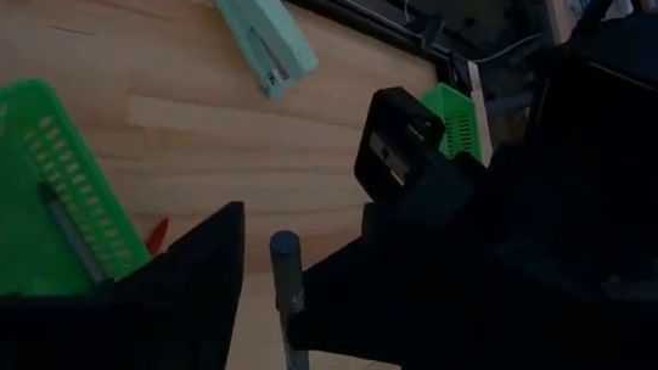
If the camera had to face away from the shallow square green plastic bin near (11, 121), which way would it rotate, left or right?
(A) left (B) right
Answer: B
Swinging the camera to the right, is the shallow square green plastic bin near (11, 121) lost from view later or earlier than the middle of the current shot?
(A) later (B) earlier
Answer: B
